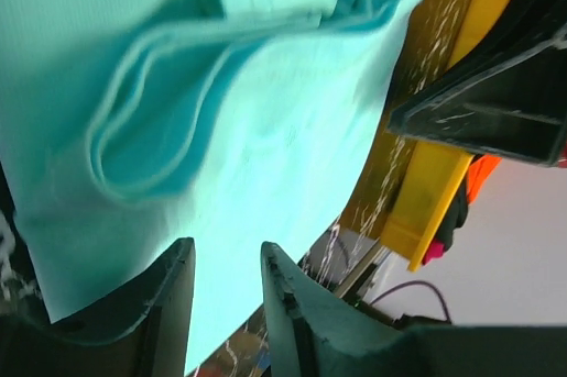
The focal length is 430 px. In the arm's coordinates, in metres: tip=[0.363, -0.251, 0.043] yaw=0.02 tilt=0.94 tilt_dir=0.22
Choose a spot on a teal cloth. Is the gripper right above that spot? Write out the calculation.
Teal cloth: at (168, 98)
Going straight down, the gripper lands at: (183, 226)
Error right in the image ≈ -0.002 m
Error up in the image ≈ 0.053 m
Image right, in the arm's axes = (cos(yaw), sin(yaw)) = (cos(0.02), sin(0.02)) = (1.000, 0.020)
Image up, in the arm's axes = (-sin(yaw), cos(yaw)) = (-0.020, 1.000)
Move = error right * image right + error up * image up = -0.002 * (1.000, 0.020) + 0.053 * (-0.020, 1.000) = (-0.003, 0.053) m
New position = tip + move = (0.363, -0.251) + (-0.003, 0.053) = (0.360, -0.198) m
Length of the move = sqrt((-0.003)^2 + 0.053^2) = 0.053 m
Lined up (within 0.02 m)? 0.053 >= 0.02, so no
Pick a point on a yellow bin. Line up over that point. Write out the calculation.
Yellow bin: at (437, 167)
Going straight down, the gripper lands at: (183, 226)
Error right in the image ≈ 0.388 m
Error up in the image ≈ -0.186 m, after correcting for the viewing angle (in raw pixels, the point is above the landing spot)
Image right, in the arm's axes = (cos(yaw), sin(yaw)) = (cos(0.02), sin(0.02)) = (1.000, 0.020)
Image up, in the arm's axes = (-sin(yaw), cos(yaw)) = (-0.020, 1.000)
Move = error right * image right + error up * image up = 0.388 * (1.000, 0.020) + (-0.186) * (-0.020, 1.000) = (0.392, -0.178) m
New position = tip + move = (0.363, -0.251) + (0.392, -0.178) = (0.755, -0.429) m
Length of the move = sqrt(0.392^2 + (-0.178)^2) = 0.431 m
Lined up before the move (within 0.02 m)? 0.431 >= 0.02, so no
